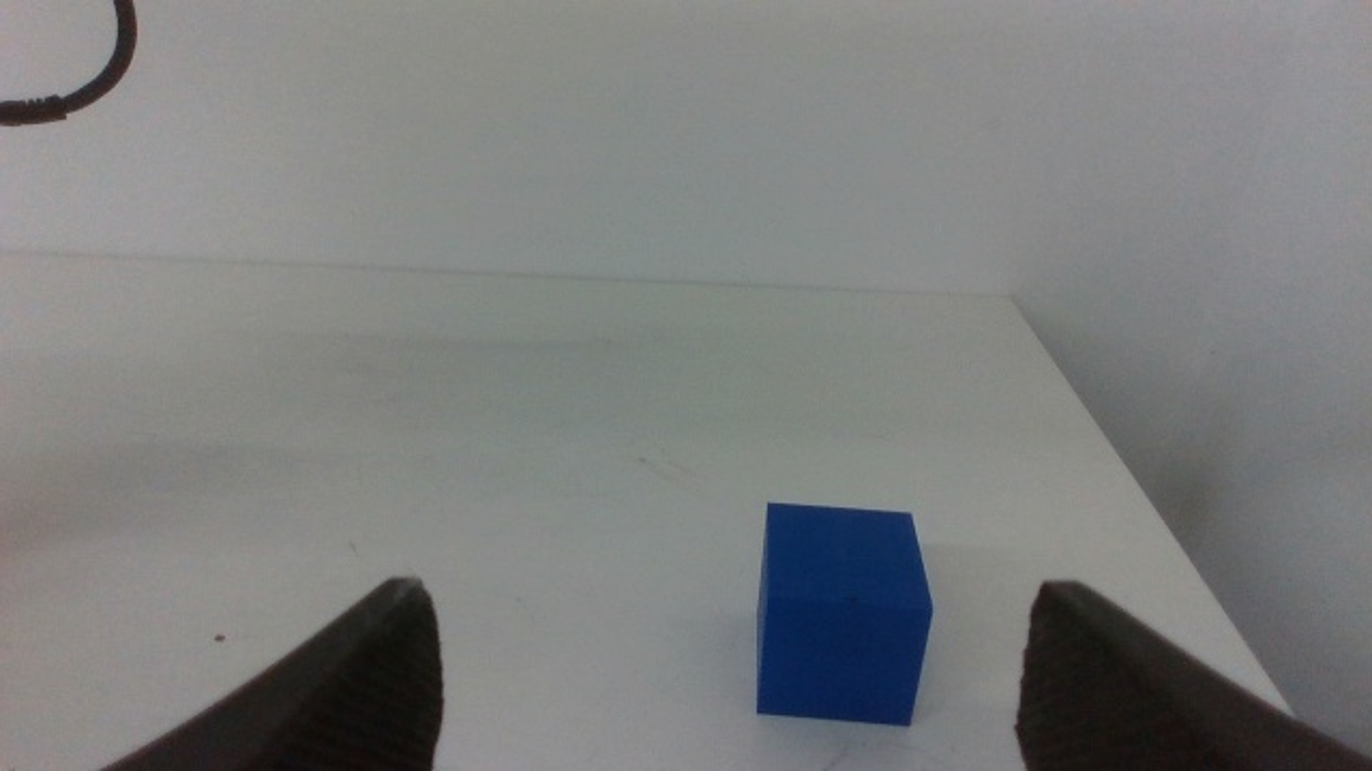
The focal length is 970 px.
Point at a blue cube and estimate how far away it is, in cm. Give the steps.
Pixel: (843, 611)
Endpoints: (837, 719), (852, 507)
Apparent size = sqrt((852 - 837)^2 + (719 - 507)^2) = 213 px
Real size ≈ 6.8 cm
Depth = focal length * real size / apparent size = 970 * 6.8 / 213 = 31.0 cm
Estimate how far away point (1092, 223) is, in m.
0.625
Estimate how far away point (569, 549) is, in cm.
38.8
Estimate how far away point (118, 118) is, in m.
0.611
